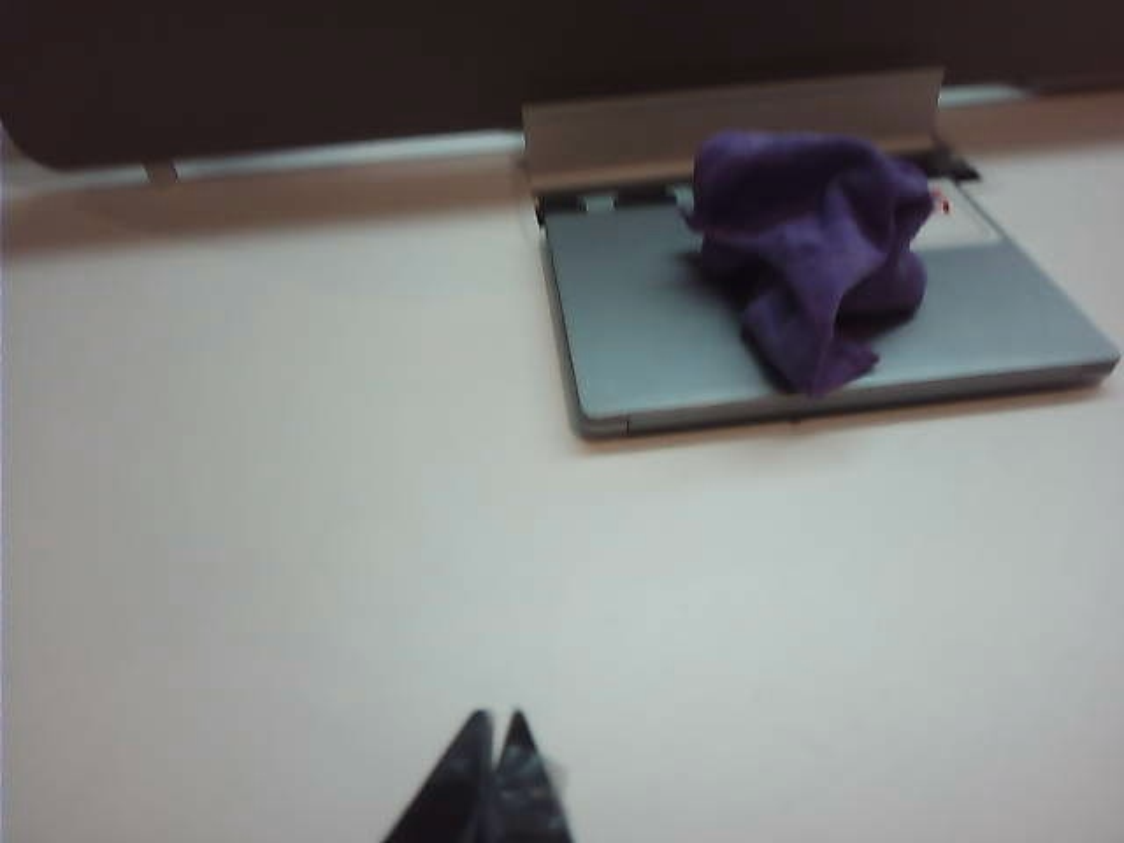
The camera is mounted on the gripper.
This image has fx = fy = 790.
If this image were split down the middle into two tiles, which tile would lack the purple rag, left or right?
1. right
2. left
2
After a pan to centre the purple rag that goes twice as far as needed, on which side of centre does the purple rag end up, left or right?
1. left
2. right
1
